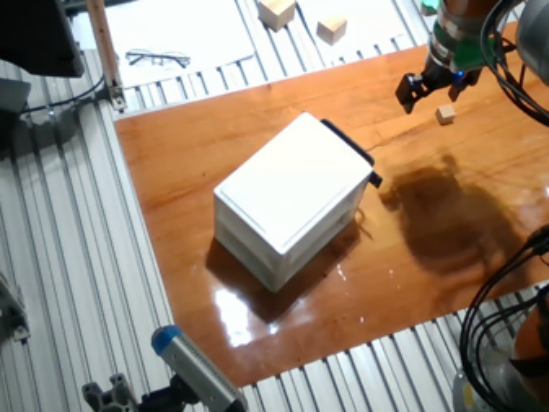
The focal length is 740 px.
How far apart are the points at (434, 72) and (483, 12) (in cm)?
19.4
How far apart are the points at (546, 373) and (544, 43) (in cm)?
41.8
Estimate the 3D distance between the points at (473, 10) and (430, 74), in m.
0.199
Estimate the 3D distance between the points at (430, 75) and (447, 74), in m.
0.038
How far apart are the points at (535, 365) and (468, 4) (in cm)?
49.8
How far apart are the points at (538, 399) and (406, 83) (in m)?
0.554
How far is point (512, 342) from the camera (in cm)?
99.9
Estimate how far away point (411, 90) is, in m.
1.249
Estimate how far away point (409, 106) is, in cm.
131.2
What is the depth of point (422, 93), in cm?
126.9
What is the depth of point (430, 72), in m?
1.227
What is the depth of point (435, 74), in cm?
121.9
